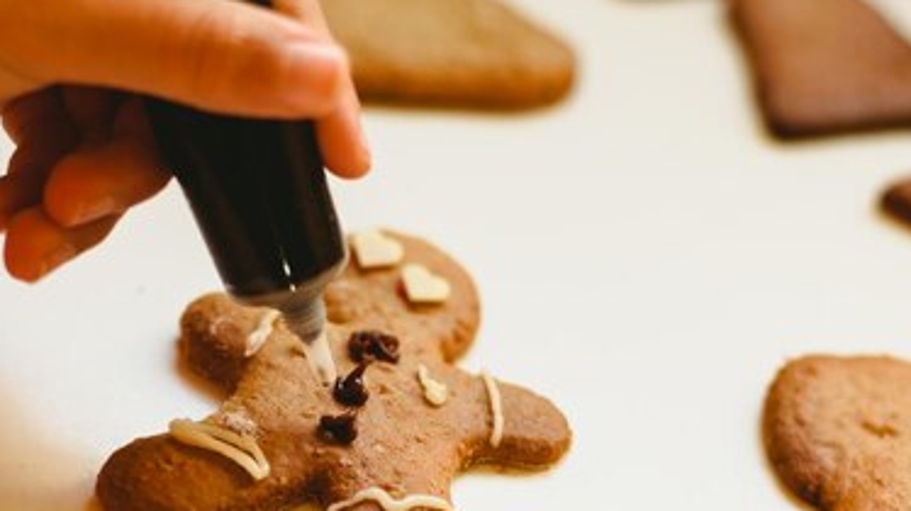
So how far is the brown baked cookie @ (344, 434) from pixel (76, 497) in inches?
1.8
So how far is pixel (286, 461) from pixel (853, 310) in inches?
5.1
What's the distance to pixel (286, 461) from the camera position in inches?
13.2
